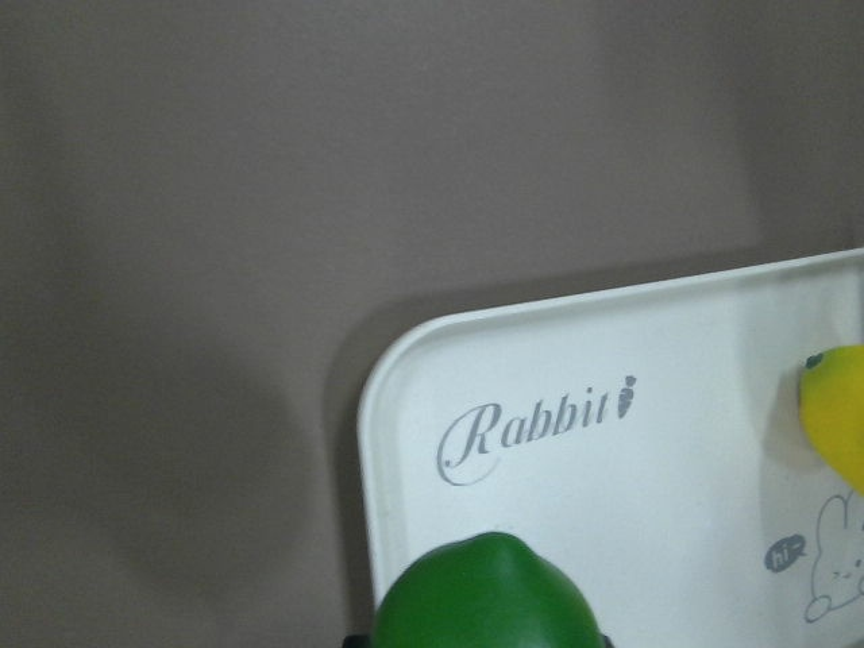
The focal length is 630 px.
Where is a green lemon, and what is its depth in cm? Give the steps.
Location: (481, 590)
Edge pixels: (390, 589), (578, 589)
Size in the image = 578 − 390 = 188 px
True size ≈ 3.7 cm
Depth = focal length × true size ÷ size in the image = 630 × 3.7 ÷ 188 = 12.4 cm
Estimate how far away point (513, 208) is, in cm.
22.0
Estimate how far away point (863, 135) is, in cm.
29.5
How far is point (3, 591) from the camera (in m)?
0.166
